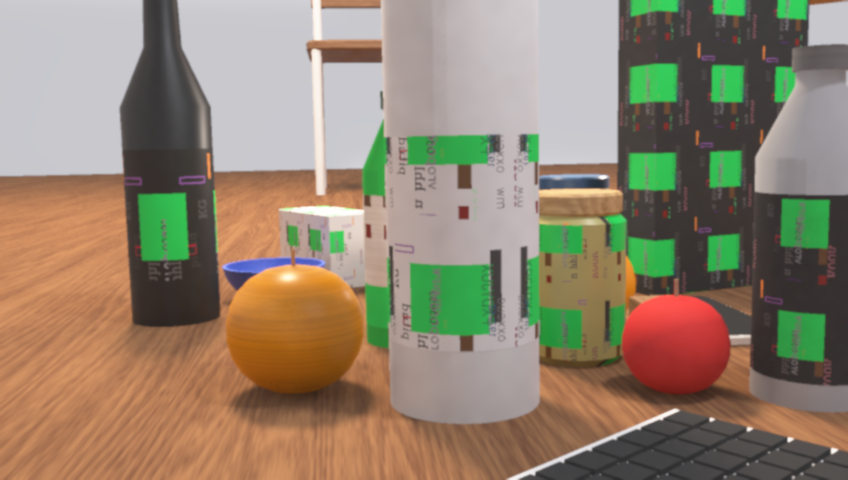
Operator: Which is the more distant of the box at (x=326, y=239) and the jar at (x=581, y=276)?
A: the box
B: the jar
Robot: A
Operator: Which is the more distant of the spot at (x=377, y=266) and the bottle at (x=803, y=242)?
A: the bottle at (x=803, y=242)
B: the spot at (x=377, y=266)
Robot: B
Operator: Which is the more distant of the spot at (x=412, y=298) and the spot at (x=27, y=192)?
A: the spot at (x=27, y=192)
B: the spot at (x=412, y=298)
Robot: A
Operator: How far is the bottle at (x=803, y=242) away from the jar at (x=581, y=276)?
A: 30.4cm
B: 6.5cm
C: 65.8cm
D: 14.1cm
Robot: D
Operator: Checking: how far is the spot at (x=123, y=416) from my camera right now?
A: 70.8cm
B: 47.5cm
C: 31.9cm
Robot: B
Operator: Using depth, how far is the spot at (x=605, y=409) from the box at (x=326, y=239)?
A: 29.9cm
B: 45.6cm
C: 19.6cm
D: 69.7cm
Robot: B
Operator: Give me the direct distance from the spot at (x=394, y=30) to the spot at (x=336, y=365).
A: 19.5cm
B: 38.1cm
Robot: A
